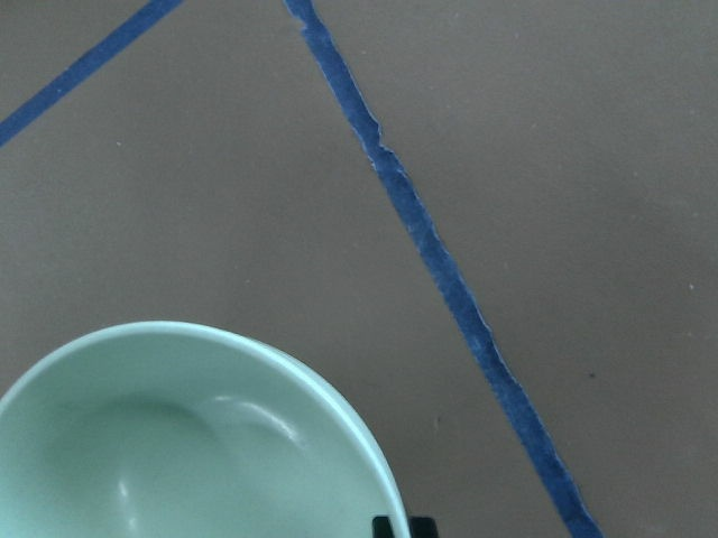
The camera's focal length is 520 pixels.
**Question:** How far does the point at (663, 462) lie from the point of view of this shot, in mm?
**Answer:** 170 millimeters

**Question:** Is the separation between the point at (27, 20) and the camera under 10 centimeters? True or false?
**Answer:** False

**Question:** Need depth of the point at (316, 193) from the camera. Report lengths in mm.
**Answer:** 202 millimeters

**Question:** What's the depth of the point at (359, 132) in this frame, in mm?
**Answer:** 197 millimeters

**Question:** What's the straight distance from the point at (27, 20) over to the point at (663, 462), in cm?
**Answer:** 32 centimeters

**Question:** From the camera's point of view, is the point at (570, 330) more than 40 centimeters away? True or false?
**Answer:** False

